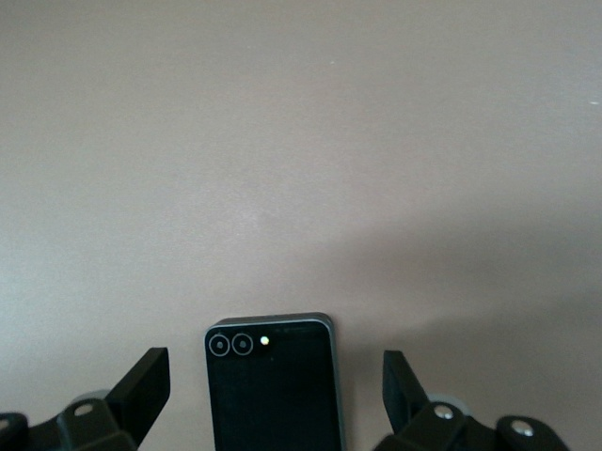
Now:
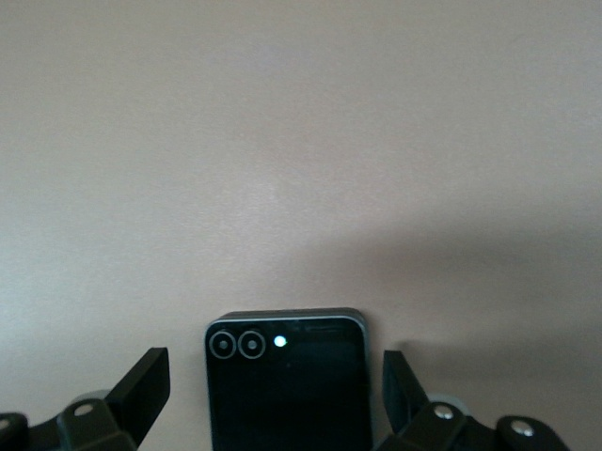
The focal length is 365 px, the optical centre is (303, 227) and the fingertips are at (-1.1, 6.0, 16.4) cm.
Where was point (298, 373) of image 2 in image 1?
[279, 365]
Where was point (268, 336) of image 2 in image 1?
[255, 337]
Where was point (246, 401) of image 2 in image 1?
[239, 389]
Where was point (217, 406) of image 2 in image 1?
[216, 394]
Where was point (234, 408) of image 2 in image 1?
[230, 395]
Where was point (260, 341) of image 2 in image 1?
[249, 341]
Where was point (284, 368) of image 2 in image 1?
[269, 362]
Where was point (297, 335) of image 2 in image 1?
[278, 336]
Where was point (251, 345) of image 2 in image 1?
[242, 344]
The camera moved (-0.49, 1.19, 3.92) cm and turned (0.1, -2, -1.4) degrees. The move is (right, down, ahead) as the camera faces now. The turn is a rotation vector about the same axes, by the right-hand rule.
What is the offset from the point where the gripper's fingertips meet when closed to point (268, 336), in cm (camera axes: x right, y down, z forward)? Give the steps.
Same point in image 1: (255, 337)
Lens distortion: small
Corrected for the turn = (255, 337) rotated by (-0.1, 2, 1.4) degrees = (265, 336)
Disparity in x = 265 - 268 = -3 px, too small to triangulate
Depth: about 15.7 cm
Right of the camera = (x - centre x) * depth / focal length = (268 - 303) * 15.7 / 365 = -1.5 cm
Down from the camera = (y - centre y) * depth / focal length = (336 - 227) * 15.7 / 365 = 4.7 cm
From the fingertips = (right, down, depth) - fingertips = (-1.5, 4.7, 15.7) - (-1.1, 6.0, 16.4) = (-0.4, -1.3, -0.7) cm
Between the fingers? maybe
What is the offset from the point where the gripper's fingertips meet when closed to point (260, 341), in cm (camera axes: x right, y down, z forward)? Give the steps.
Same point in image 1: (249, 341)
Lens distortion: small
Corrected for the turn = (249, 341) rotated by (-0.1, 2, 1.4) degrees = (259, 340)
Disparity in x = 259 - 260 = -1 px, too small to triangulate
Depth: about 15.8 cm
Right of the camera = (x - centre x) * depth / focal length = (260 - 303) * 15.8 / 365 = -1.9 cm
Down from the camera = (y - centre y) * depth / focal length = (341 - 227) * 15.8 / 365 = 4.9 cm
From the fingertips = (right, down, depth) - fingertips = (-1.9, 4.9, 15.8) - (-1.1, 6.0, 16.4) = (-0.8, -1.1, -0.6) cm
Between the fingers? maybe
